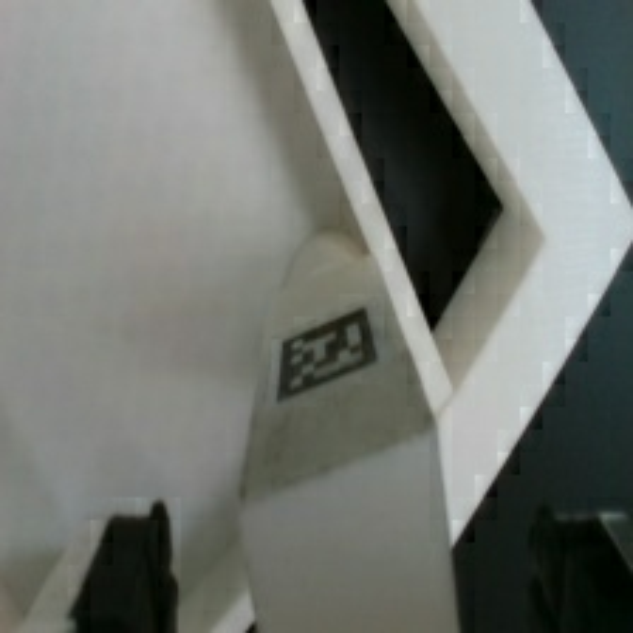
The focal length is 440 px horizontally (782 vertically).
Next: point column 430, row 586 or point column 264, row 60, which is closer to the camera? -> It's point column 430, row 586.
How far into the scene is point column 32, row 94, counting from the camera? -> 14.2 cm, roughly.
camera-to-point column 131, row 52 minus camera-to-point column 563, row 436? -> That's about -2.6 cm.
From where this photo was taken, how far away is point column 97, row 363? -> 15.7 cm or so.
